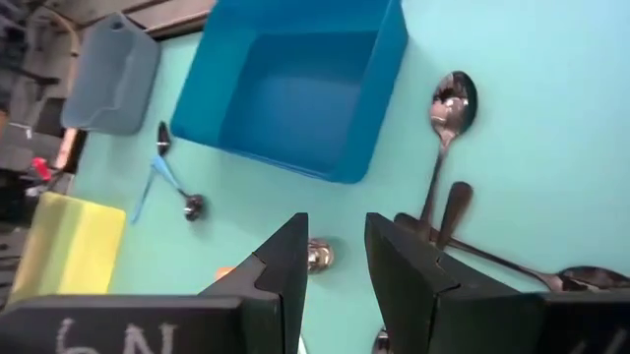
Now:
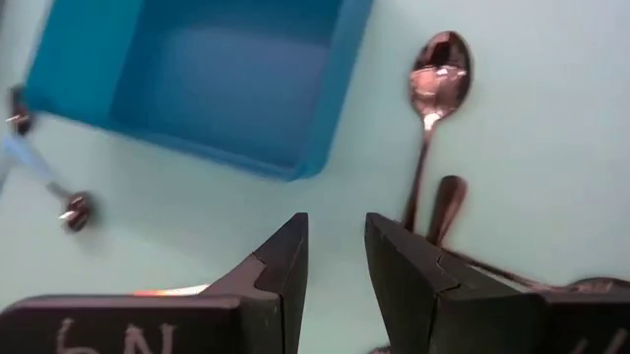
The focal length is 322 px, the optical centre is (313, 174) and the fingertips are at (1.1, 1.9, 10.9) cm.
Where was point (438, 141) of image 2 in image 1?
[451, 155]
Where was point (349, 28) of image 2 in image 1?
[381, 70]
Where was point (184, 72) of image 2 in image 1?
[267, 104]
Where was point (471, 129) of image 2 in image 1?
[477, 146]
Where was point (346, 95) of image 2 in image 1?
[381, 121]
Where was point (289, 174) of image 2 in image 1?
[328, 179]
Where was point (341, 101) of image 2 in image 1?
[376, 125]
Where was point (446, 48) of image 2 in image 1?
[453, 84]
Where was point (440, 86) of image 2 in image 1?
[448, 113]
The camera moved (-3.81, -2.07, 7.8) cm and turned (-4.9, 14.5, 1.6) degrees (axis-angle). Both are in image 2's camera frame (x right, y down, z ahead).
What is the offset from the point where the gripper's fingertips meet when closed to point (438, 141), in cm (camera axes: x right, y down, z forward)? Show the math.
In image 1: (451, 155)
Lens distortion: small
Without the rotation = (451, 155) rotated by (4.9, -14.5, -1.6) degrees = (362, 127)
Parallax in x = 362 − 438 = -76 px
Pixels from centre = 362 − 313 = 49 px
Depth = (focal length × move right − pixels from centre × move ahead) ÷ parallax = (322 × (-3.81) − 49 × 7.8) ÷ (-76) = (-1226.82 − 382.2) ÷ (-76) = -1609.02 ÷ (-76) = 21.2 cm
Right of the camera = (x − centre x) × depth ÷ focal length = (438 − 313) × 21.2 ÷ 322 = 8.2 cm
Down from the camera = (y − centre y) × depth ÷ focal length = (141 − 174) × 21.2 ÷ 322 = -2.2 cm
From the fingertips = (right, down, depth) − fingertips = (8.2, -2.2, 21.2) − (1.1, 1.9, 10.9) = (7.1, -4.1, 10.3) cm
Between the fingers? no
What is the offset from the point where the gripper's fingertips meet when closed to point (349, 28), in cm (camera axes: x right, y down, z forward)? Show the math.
In image 1: (381, 70)
Lens distortion: small
Without the rotation = (381, 70) rotated by (4.9, -14.5, -1.6) degrees = (296, 40)
Parallax in x = 296 − 349 = -53 px
Pixels from centre = 296 − 313 = -17 px
Depth = (focal length × move right − pixels from centre × move ahead) ÷ parallax = (322 × (-3.81) − (-17) × 7.8) ÷ (-53) = (-1226.82 − (-132.6)) ÷ (-53) = -1094.22 ÷ (-53) = 20.6 cm
Right of the camera = (x − centre x) × depth ÷ focal length = (349 − 313) × 20.6 ÷ 322 = 2.3 cm
Down from the camera = (y − centre y) × depth ÷ focal length = (28 − 174) × 20.6 ÷ 322 = -9.3 cm
From the fingertips = (right, down, depth) − fingertips = (2.3, -9.3, 20.6) − (1.1, 1.9, 10.9) = (1.2, -11.2, 9.7) cm
Between the fingers? no
